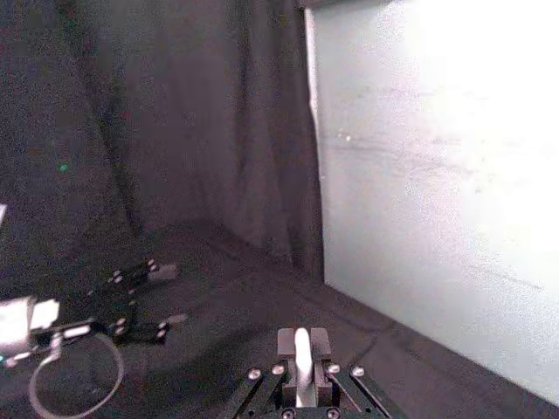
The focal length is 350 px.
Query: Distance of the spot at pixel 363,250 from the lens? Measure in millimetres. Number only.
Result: 898
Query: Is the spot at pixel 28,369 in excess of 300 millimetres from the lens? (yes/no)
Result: yes
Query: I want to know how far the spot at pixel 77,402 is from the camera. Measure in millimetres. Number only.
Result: 399
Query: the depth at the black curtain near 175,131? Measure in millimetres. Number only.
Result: 805
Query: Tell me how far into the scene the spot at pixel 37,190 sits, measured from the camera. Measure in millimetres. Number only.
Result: 690
